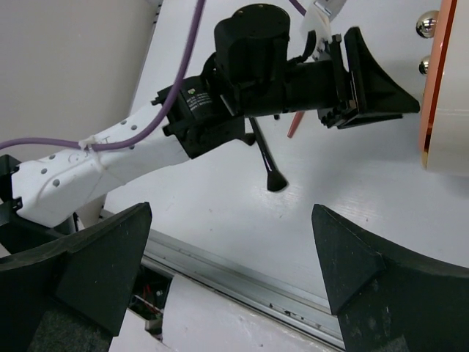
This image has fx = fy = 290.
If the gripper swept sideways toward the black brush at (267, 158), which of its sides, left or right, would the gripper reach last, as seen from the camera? Right.
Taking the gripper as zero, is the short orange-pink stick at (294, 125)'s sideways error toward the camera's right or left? Right.
